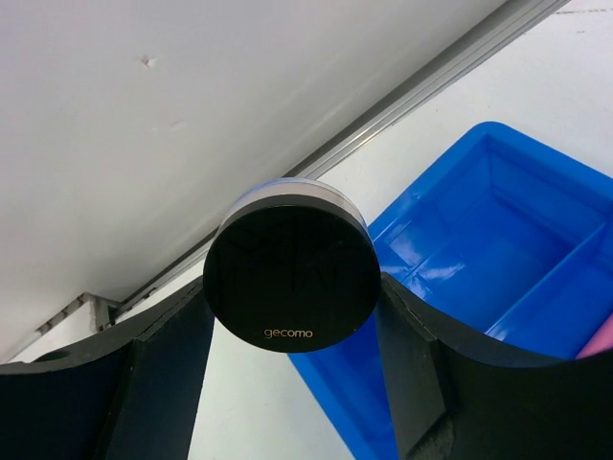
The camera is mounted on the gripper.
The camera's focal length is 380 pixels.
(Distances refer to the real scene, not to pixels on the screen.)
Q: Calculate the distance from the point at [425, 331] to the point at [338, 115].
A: 421 mm.
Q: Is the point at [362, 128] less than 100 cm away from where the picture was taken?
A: Yep.
